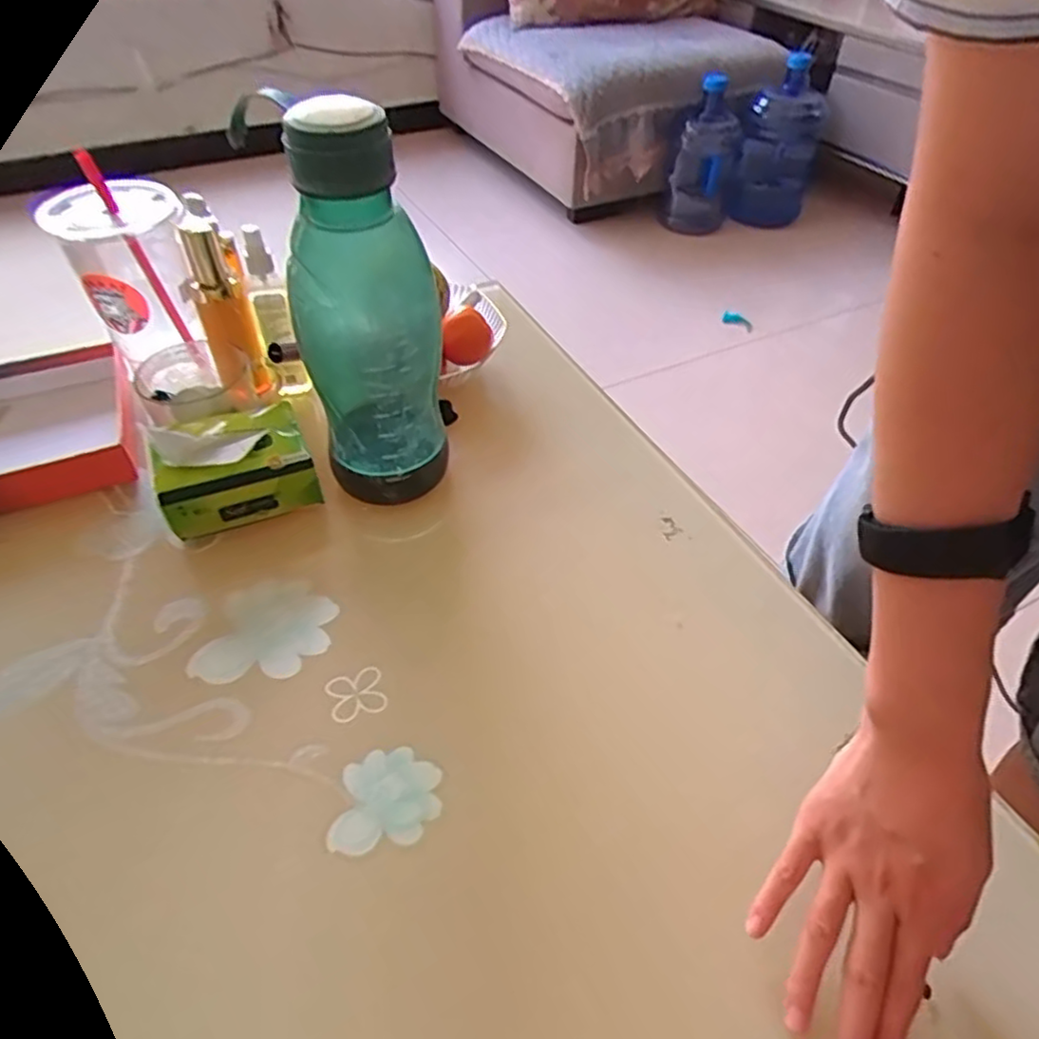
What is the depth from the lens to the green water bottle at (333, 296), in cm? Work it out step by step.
Edge pixels: (274, 89), (404, 504)
Physical span across the view ≈ 30.8 cm
Span in pixels = √((404 − 274)² + (504 − 89)²) = 435 px
Focal length ≈ 690 px
Depth = focal length × physical span ÷ span in pixels = 690 × 30.8 ÷ 435 = 48.9 cm
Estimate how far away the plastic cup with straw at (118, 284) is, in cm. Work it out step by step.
Edge pixels: (74, 151), (224, 406)
Physical span across the view ≈ 26.5 cm
Span in pixels = √((224 − 74)² + (406 − 151)²) = 296 px
Depth = focal length × physical span ÷ span in pixels = 690 × 26.5 ÷ 296 = 61.8 cm
